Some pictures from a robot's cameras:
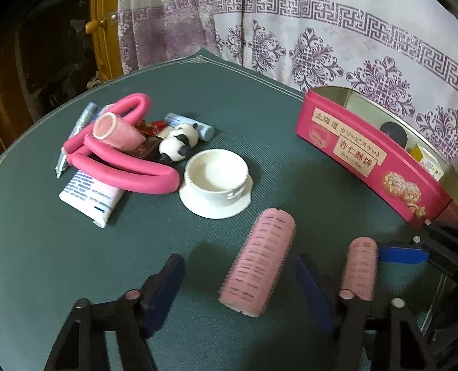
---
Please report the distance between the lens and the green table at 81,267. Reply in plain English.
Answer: 12.4 centimeters from the camera.
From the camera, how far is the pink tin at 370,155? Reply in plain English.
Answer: The depth is 16.1 centimeters.
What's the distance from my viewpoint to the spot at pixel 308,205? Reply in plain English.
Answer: 17.3 centimeters from the camera.
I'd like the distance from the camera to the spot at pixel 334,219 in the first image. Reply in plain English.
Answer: The camera is 16.3 centimeters from the spot at pixel 334,219 in the first image.
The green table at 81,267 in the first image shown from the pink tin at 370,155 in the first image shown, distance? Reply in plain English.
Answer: 29.7 centimeters or so.
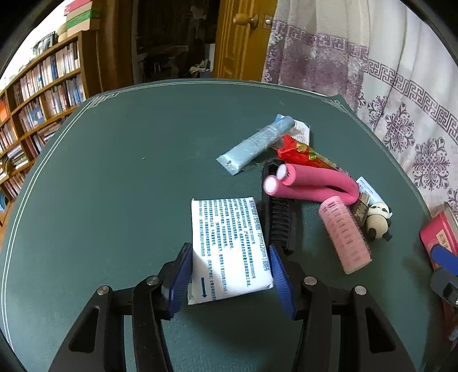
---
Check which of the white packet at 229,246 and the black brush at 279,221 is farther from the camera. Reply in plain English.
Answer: My answer is the black brush.
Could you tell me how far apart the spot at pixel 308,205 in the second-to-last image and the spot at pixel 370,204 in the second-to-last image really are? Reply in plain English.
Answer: The distance is about 8.4 centimeters.
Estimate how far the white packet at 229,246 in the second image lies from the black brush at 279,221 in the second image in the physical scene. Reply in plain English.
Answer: Around 5.0 centimeters, point to point.
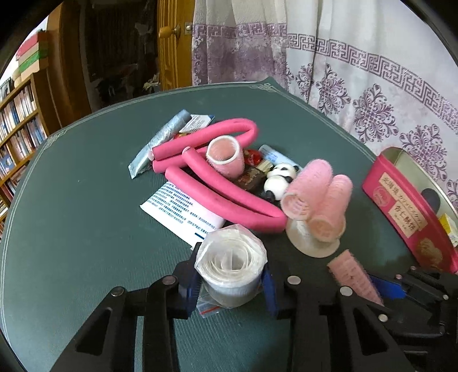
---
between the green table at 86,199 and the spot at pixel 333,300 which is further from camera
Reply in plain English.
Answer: The green table at 86,199, by depth.
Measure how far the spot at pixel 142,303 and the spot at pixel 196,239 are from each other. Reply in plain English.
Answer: Estimated: 8.8 centimeters.
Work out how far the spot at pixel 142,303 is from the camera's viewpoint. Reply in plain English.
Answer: Estimated at 6.5 centimeters.
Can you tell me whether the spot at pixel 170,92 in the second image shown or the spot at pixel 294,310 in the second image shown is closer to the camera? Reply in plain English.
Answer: the spot at pixel 294,310 in the second image shown
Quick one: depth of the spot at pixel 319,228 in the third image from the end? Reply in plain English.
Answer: Somewhere near 15.7 centimeters.
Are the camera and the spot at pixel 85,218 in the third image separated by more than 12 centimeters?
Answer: yep
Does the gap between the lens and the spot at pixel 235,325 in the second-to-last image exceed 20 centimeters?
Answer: nope
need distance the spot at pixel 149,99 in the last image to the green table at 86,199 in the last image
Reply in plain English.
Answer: Straight line: 36.9 centimeters.
